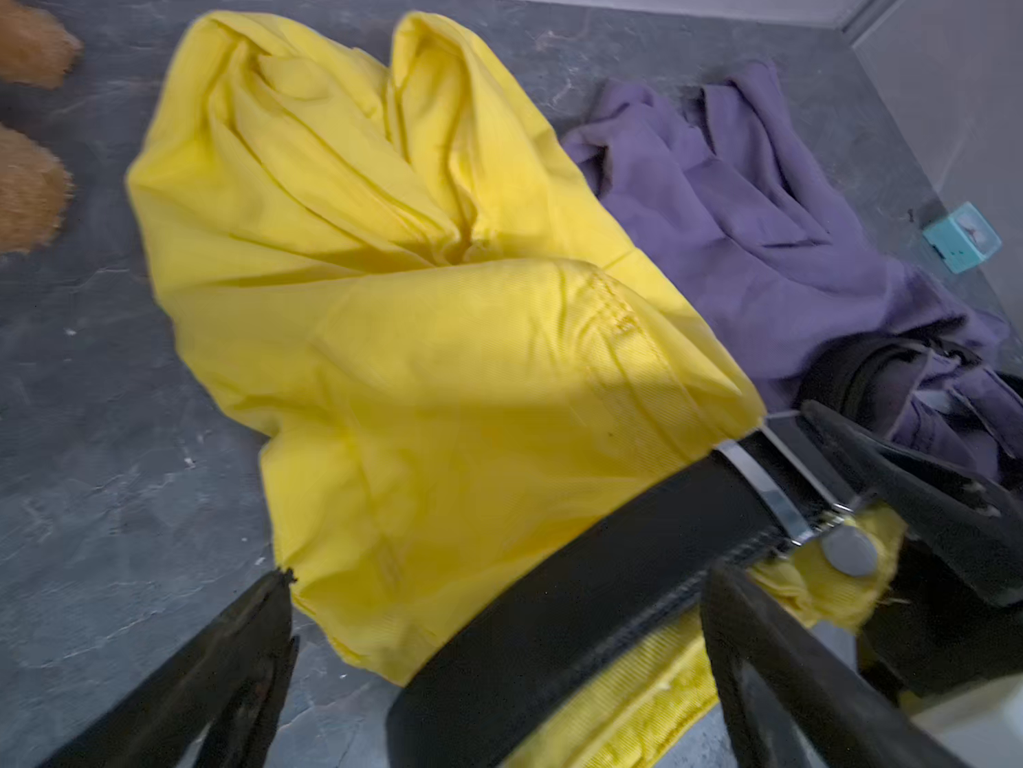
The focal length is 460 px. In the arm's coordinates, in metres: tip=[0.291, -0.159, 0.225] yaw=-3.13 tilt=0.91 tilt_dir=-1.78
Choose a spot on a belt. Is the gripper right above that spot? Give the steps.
Belt: at (595, 585)
Going straight down, the gripper lands at: (409, 567)
Gap right in the image: about 0.046 m
Gap up in the image: about -0.002 m
Image right, in the arm's axes = (cos(yaw), sin(yaw)) = (cos(-3.13), sin(-3.13)) = (-1.000, -0.012)
Image up, in the arm's axes = (-sin(yaw), cos(yaw)) = (0.012, -1.000)
Move = gap right * image right + gap up * image up = 0.046 * (-1.000, -0.012) + (-0.002) * (0.012, -1.000) = (-0.046, 0.001) m
New position = tip + move = (0.291, -0.159) + (-0.046, 0.001) = (0.245, -0.158) m
Distance to move = sqrt((-0.046)^2 + 0.001^2) = 0.046 m
Lined up (within 0.02 m)? 0.046 >= 0.02, so no
